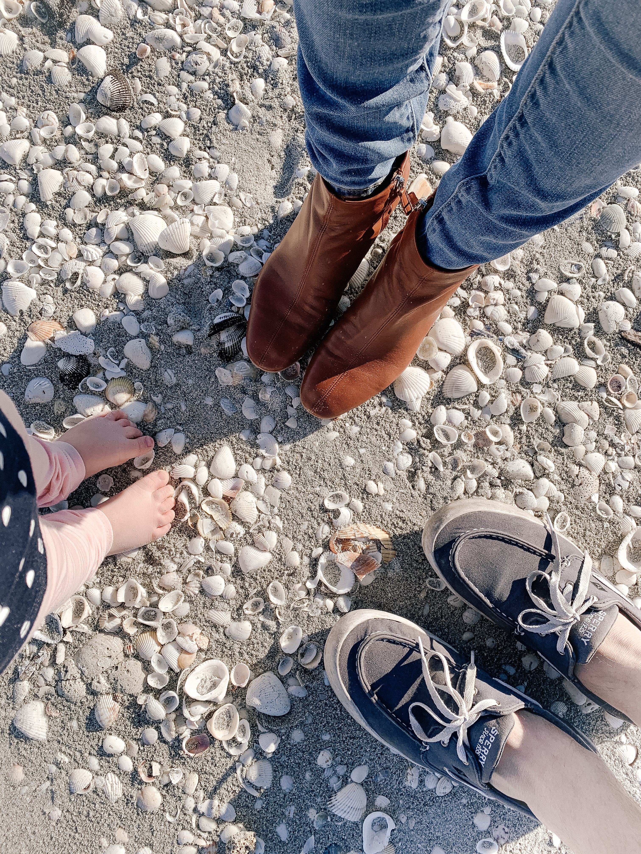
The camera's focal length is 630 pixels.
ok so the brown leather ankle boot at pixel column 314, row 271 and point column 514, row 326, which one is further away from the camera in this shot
point column 514, row 326
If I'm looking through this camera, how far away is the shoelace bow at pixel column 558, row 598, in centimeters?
58.2 cm
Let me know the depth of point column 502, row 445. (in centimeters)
64.5 cm
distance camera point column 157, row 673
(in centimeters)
61.1 cm
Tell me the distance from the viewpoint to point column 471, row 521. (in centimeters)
61.8 cm
